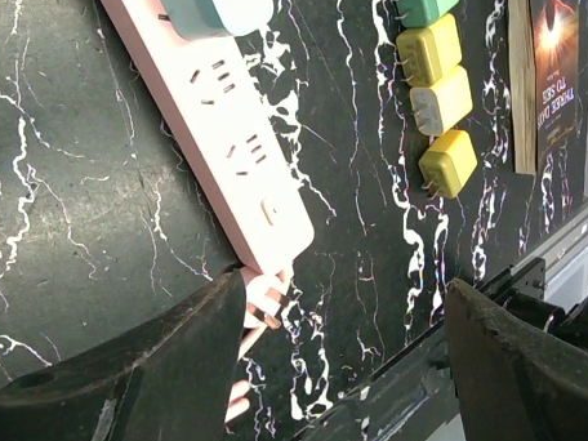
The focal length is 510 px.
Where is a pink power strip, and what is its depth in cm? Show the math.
Position in the image: (197, 80)
Edge pixels: (153, 95), (238, 49)
Size in pixels = sqrt((238 - 153)**2 + (95 - 49)**2) = 97 px
True size ~ 4.8 cm
Distance = focal length * true size / size in pixels = 510 * 4.8 / 97 = 25.2 cm
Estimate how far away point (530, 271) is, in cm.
62.1
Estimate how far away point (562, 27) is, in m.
0.54
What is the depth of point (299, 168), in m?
0.33
